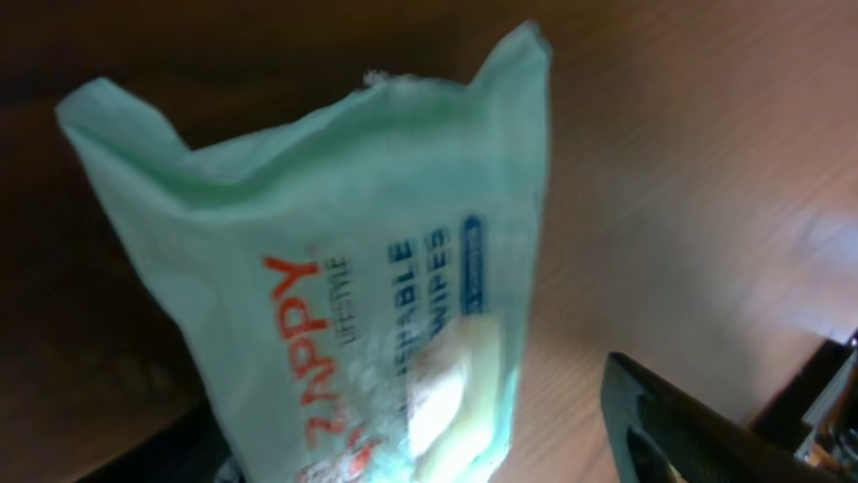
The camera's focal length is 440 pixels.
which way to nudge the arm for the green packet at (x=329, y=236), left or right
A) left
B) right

A

